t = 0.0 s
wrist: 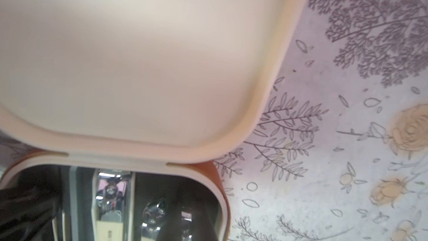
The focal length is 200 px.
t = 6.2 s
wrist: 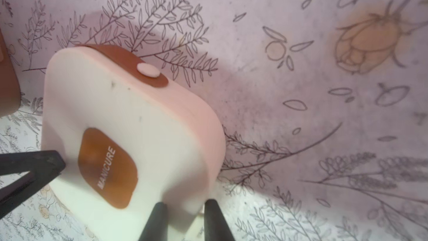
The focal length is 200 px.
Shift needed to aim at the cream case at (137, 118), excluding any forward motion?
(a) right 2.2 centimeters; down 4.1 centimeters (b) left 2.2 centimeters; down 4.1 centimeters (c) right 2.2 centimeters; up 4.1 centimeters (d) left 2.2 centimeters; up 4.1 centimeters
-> (d) left 2.2 centimeters; up 4.1 centimeters
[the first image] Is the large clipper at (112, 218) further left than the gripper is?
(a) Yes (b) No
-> (a) Yes
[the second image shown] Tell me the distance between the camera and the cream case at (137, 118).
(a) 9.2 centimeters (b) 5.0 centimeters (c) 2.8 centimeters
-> (a) 9.2 centimeters
